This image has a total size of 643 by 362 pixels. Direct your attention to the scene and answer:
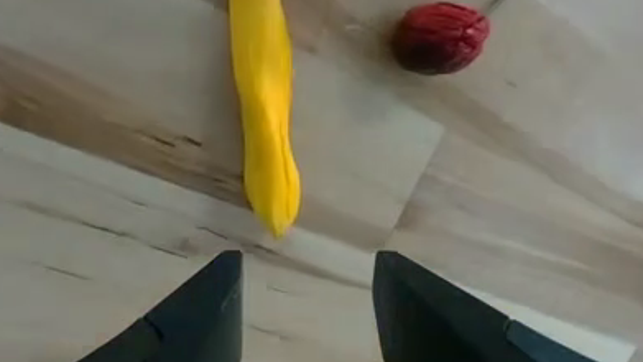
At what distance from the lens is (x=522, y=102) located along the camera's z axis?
0.175 m

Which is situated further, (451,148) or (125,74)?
(451,148)

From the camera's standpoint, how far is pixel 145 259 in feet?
0.460

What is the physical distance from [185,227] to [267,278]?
31 mm

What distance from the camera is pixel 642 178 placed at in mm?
211

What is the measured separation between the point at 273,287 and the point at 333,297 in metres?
0.021

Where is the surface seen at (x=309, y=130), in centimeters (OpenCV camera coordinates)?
(-0.4, -1.4, 14.8)

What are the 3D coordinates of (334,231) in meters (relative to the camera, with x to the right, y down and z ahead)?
(0.003, 0.015, 0.161)

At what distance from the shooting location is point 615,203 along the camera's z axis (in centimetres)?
20.9

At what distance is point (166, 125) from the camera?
0.431 feet

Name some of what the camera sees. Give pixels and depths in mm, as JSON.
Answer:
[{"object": "yellow stick", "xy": [263, 89], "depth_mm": 127}]

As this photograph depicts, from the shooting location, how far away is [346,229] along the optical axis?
163mm

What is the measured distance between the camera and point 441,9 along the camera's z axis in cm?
13.8

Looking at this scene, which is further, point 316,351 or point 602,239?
point 602,239

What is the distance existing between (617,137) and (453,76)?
0.253 feet

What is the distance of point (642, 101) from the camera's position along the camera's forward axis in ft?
0.645

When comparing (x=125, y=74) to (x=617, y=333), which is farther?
(x=617, y=333)

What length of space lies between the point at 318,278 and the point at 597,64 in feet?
0.377
